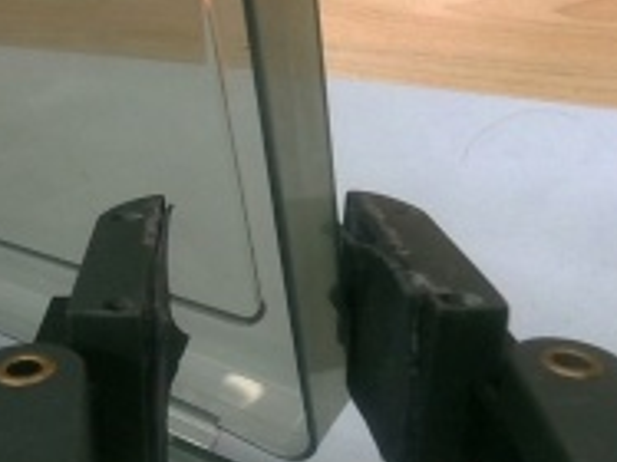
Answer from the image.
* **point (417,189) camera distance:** 19.0cm
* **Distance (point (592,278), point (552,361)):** 8.9cm
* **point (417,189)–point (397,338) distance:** 11.1cm
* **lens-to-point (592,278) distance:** 15.9cm
